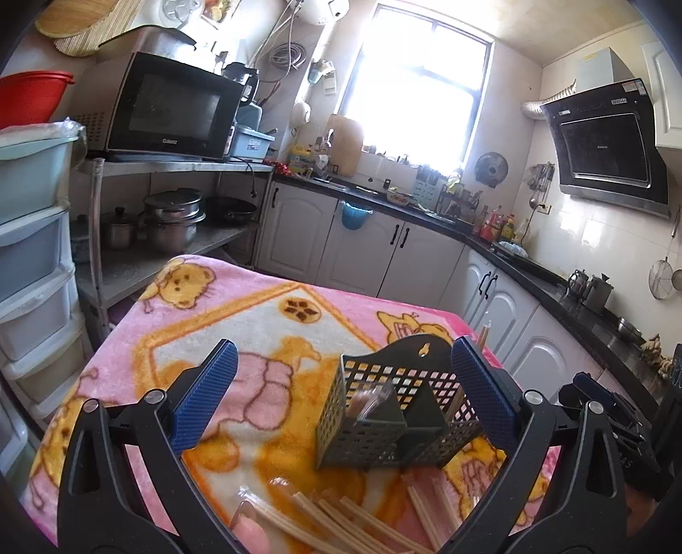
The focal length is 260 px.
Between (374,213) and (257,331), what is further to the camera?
(374,213)

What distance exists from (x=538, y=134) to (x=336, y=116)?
5.718ft

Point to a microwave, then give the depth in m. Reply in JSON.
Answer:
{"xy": [166, 107], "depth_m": 0.462}

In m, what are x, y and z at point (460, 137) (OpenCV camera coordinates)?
(1.012, -1.139, 1.843)

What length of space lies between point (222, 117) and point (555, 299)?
3.835ft

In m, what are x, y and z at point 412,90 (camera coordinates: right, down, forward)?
(0.611, -1.527, 1.769)

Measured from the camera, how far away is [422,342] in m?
0.259

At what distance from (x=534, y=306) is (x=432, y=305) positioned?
913 millimetres

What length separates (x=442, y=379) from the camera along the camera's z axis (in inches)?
10.97

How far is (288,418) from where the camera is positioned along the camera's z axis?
0.287 metres

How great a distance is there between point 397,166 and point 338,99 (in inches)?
28.88

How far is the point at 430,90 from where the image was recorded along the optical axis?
1748 millimetres

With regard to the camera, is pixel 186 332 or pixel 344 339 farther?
pixel 344 339

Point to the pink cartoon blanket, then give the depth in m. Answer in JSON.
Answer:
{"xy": [256, 337], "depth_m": 0.412}

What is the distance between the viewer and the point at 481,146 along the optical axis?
1.746m

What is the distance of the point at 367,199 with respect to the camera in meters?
1.471

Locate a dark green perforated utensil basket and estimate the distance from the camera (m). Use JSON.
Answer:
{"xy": [394, 420], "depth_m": 0.212}

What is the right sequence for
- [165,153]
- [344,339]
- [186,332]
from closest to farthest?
[186,332], [344,339], [165,153]

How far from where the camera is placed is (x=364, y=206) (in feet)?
4.853

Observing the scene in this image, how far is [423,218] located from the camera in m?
1.513
